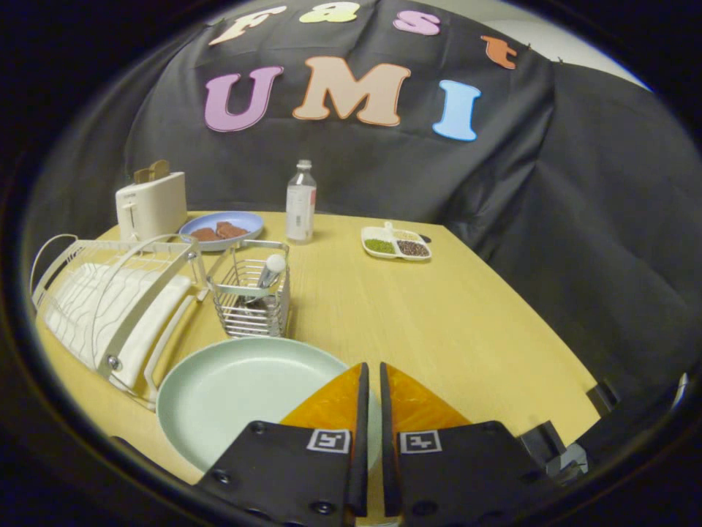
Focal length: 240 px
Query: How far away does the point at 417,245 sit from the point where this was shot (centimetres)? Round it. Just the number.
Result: 57
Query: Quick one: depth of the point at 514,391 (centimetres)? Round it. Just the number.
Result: 21
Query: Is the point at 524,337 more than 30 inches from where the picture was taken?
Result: Nope
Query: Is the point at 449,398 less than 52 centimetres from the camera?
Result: Yep
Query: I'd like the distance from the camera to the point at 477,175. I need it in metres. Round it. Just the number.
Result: 0.74
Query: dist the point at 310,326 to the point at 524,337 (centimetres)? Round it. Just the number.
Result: 35
